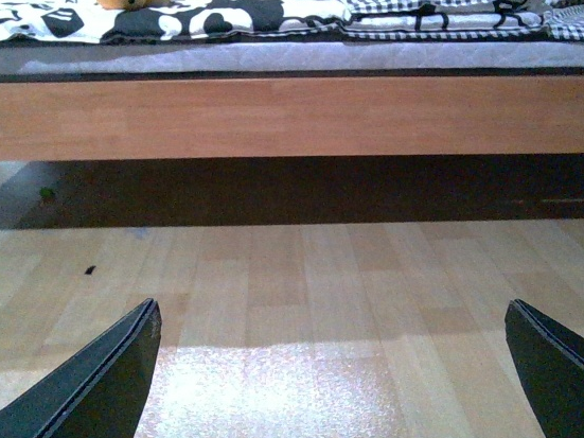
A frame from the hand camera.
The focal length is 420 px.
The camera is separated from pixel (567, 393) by 3 in.
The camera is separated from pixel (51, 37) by 33 in.
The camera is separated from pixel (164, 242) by 42 in.
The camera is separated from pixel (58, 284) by 36 in.
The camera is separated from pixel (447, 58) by 33 in.
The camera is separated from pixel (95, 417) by 3 in.
